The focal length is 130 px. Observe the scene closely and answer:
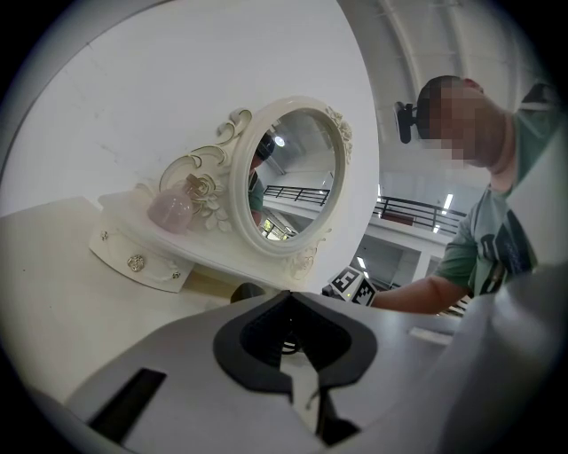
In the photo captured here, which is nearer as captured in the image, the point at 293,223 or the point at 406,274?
the point at 293,223

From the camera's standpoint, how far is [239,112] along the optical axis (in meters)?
0.265

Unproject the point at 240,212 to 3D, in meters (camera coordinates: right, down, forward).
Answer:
(-0.120, -0.036, 0.339)

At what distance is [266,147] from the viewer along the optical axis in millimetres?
371

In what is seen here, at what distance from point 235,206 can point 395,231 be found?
3504 millimetres

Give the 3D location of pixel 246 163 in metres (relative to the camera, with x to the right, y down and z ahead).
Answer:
(-0.099, -0.158, 0.311)

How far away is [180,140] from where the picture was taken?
21.3 cm

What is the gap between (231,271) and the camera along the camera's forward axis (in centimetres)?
24.5

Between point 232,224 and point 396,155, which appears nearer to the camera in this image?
point 232,224

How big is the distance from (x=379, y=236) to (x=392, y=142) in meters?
3.725

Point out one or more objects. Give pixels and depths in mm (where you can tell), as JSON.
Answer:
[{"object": "ornate white oval mirror", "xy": [232, 178]}, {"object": "pink bottle", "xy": [170, 212], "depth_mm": 182}, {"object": "raised shelf", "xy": [134, 258]}]

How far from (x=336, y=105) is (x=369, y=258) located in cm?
492.6

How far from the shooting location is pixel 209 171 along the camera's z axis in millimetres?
270

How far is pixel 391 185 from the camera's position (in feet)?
14.855

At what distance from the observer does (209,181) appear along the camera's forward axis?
27.1 centimetres

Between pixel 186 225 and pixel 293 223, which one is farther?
pixel 293 223

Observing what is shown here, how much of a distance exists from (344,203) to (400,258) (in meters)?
4.004

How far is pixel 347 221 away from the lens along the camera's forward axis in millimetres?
821
